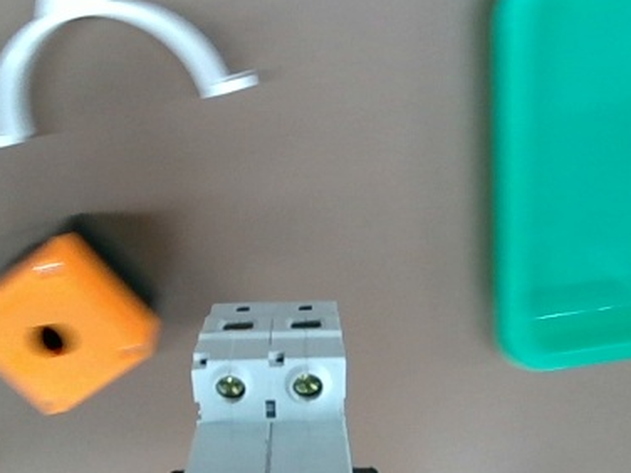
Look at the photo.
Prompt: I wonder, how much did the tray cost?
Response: The photo can't tell me that.

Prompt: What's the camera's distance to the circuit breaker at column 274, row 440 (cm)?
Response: 14.4 centimeters, roughly.

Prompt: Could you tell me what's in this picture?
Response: A pale two-section electrical module with two screws sits at the bottom edge of a brownish surface, with an orange and black block, a white curved piece and a green tray around it.

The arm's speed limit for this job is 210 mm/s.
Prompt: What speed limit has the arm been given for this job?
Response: 210 mm/s

